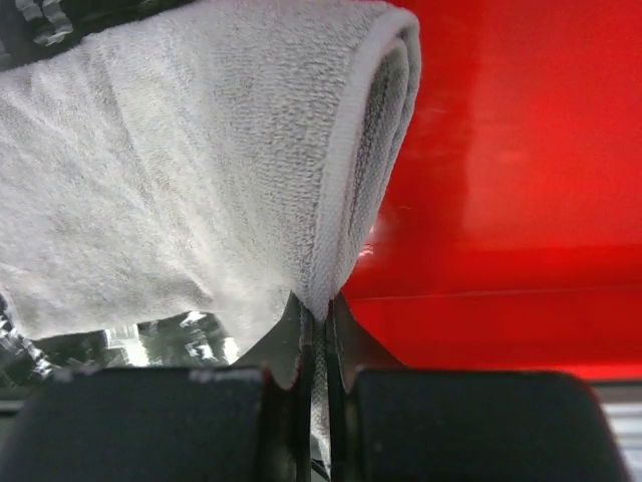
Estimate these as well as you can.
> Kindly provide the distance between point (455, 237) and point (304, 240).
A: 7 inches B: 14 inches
A
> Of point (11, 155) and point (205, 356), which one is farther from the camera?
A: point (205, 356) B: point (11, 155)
A
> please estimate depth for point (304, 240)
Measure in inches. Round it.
5 inches.
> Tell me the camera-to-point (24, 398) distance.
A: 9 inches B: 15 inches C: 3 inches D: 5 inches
B
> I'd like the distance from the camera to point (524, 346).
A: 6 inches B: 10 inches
B
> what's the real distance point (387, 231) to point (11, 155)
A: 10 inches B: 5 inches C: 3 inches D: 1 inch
A
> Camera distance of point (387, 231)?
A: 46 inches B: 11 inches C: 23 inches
B
